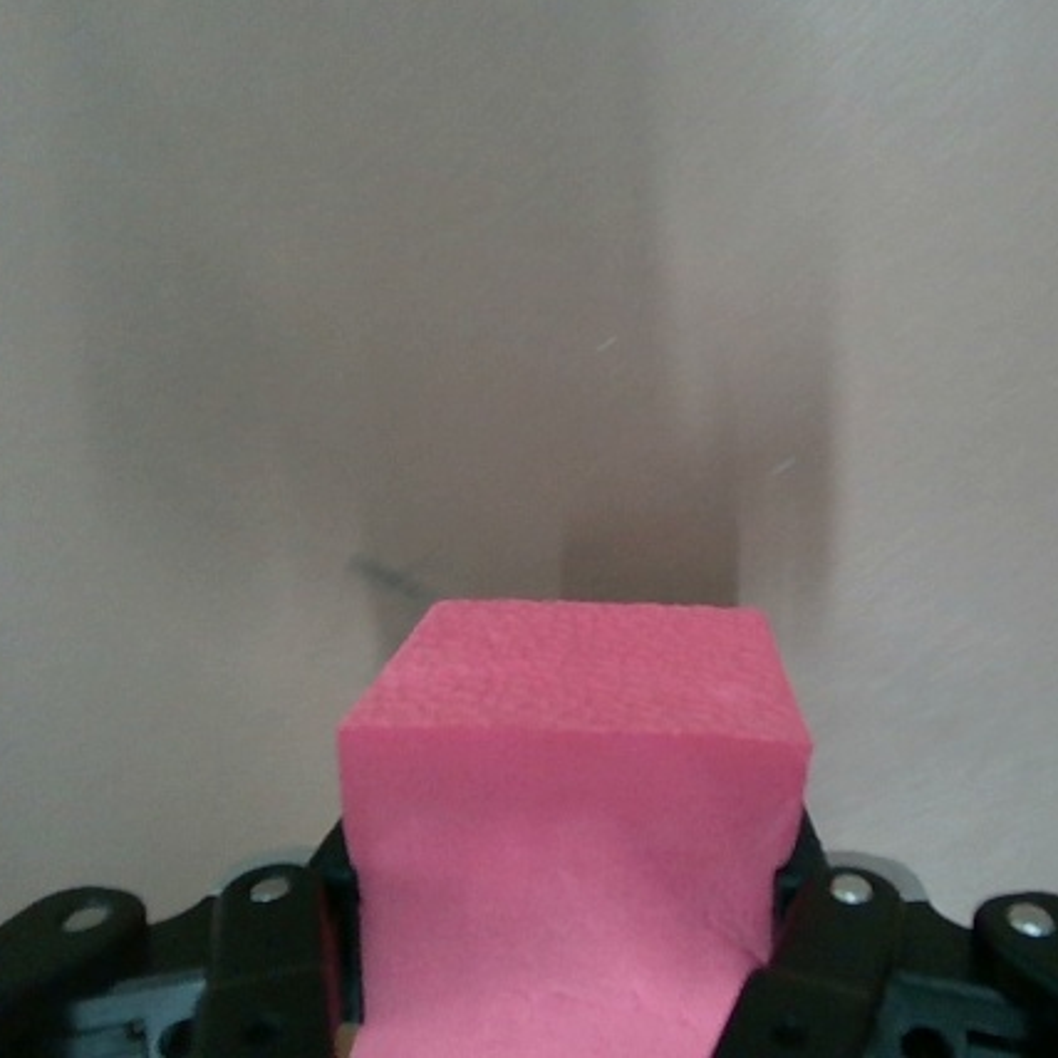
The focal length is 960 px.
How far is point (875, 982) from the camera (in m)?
0.10
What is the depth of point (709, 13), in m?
0.17
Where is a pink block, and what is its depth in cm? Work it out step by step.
Position in the image: (573, 779)
Endpoints: (348, 830), (794, 830)
Size in the image = 794 − 348 = 446 px
Physical size ≈ 5.6 cm
Distance = focal length × physical size / size in the image = 960 × 5.6 / 446 = 12.1 cm
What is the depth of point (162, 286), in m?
0.19
